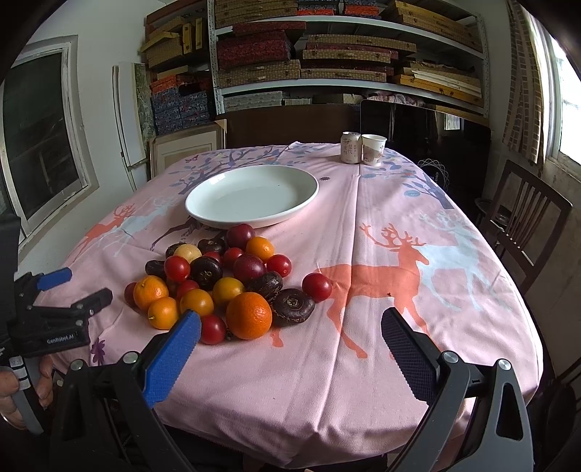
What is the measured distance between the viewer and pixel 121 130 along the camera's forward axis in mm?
1064

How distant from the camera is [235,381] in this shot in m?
0.159

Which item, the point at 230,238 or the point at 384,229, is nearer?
the point at 230,238

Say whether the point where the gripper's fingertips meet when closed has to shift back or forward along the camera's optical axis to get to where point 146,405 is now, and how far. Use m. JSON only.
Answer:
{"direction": "back", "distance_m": 0.088}

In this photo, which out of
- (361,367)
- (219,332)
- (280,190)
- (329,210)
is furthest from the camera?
(280,190)

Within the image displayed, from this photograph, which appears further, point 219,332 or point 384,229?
point 384,229

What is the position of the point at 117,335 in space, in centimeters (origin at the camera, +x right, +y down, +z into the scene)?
(-20.3, 10.1, 18.5)

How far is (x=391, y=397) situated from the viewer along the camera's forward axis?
5.44 inches

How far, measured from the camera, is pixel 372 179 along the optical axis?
499 millimetres

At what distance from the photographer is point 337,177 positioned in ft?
1.709

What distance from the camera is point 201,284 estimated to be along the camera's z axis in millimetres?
248

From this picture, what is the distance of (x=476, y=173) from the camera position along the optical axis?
1059mm

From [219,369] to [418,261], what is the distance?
273 millimetres

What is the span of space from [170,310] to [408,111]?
1436 mm

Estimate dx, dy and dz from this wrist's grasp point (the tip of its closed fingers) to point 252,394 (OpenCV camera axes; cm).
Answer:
(-3.3, 8.0, 2.0)

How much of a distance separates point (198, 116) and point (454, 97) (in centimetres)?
177.9

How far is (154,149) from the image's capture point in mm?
1343

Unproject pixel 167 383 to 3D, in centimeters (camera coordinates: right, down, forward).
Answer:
(-5.0, 5.4, 6.6)

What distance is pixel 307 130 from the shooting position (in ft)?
4.128

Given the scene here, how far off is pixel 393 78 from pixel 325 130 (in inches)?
23.53

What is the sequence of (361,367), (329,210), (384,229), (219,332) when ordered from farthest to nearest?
(329,210) > (384,229) > (219,332) > (361,367)

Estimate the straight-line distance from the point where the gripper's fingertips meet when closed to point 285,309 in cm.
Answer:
8.3

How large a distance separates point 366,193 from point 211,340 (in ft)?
1.305

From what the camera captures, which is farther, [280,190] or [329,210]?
[280,190]

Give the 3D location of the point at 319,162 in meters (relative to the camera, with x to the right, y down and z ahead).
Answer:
(0.080, -0.251, 0.623)

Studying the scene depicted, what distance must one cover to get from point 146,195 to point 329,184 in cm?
49.8

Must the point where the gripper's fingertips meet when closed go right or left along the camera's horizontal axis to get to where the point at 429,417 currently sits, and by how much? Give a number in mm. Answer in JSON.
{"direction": "right", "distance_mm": 36}
